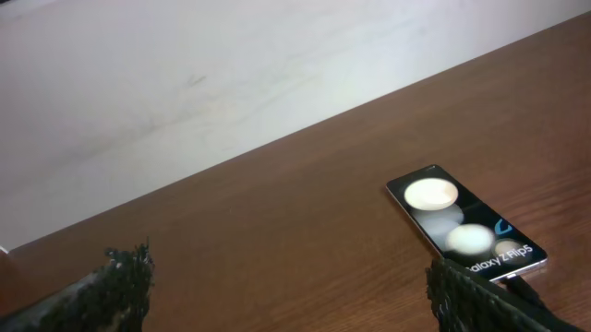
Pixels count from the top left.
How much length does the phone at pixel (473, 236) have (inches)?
6.5
